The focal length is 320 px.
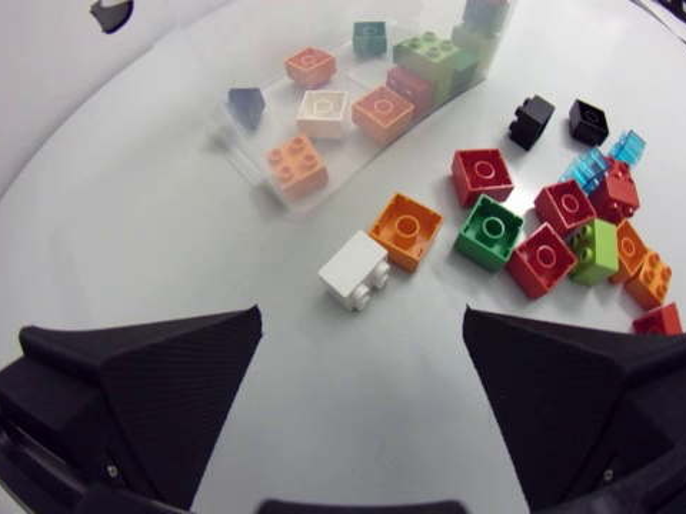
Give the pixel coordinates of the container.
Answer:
(235, 142)

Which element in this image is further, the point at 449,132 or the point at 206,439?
the point at 449,132

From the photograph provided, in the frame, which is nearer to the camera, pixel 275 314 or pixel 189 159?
pixel 275 314

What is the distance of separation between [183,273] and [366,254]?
126 mm

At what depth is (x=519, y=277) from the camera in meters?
0.168

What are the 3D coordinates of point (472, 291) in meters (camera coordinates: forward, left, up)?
(0.178, -0.075, -0.021)

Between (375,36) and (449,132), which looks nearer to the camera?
(375,36)

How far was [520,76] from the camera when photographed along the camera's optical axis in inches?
9.67

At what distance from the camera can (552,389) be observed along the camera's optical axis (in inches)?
2.19

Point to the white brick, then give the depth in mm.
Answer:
(358, 269), 158 mm

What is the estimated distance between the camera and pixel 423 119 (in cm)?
22.5

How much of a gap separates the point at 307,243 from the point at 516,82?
0.247 metres

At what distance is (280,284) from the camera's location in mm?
191

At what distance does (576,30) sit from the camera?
0.945 feet

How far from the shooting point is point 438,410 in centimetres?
15.6

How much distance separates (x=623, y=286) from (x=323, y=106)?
227mm

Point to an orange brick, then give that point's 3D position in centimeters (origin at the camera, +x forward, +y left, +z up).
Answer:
(406, 230), at (18.5, -3.7, 1.5)

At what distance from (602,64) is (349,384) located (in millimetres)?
456

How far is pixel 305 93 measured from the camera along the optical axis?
12.2 cm

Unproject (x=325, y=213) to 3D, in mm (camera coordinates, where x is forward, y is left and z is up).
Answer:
(206, 12, 28)
